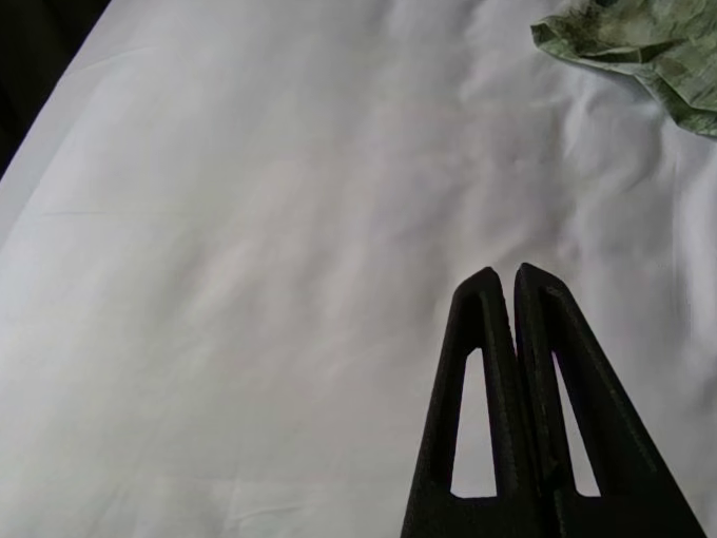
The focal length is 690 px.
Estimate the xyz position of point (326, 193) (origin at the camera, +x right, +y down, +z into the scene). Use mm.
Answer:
(-18, -42, 399)

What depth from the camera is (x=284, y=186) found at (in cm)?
40.2

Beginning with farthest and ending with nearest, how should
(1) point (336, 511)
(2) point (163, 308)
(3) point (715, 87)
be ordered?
(3) point (715, 87)
(2) point (163, 308)
(1) point (336, 511)

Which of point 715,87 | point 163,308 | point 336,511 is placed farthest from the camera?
point 715,87

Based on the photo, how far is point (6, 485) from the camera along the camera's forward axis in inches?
11.51

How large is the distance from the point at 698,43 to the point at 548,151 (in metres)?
0.148

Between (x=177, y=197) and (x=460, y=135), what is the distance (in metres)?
0.175

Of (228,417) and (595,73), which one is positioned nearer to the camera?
(228,417)

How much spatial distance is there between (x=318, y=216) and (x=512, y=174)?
0.123 metres

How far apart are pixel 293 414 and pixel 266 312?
2.28 inches

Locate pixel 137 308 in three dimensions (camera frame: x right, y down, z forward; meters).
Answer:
(-0.107, 0.020, 0.346)

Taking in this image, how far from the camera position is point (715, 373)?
320 millimetres

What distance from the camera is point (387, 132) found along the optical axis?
1.435 ft

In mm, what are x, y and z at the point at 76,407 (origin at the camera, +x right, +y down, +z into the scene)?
(-124, 62, 313)

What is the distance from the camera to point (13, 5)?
134.2cm

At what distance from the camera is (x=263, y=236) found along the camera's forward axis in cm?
37.6

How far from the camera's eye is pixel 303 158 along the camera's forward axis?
1.370 ft

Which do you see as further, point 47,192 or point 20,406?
point 47,192

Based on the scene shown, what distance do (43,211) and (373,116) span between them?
7.76 inches

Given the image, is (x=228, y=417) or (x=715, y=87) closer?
(x=228, y=417)

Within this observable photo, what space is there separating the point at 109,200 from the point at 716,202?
1.135 feet

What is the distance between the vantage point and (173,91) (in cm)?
45.5

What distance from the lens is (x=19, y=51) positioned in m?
1.423
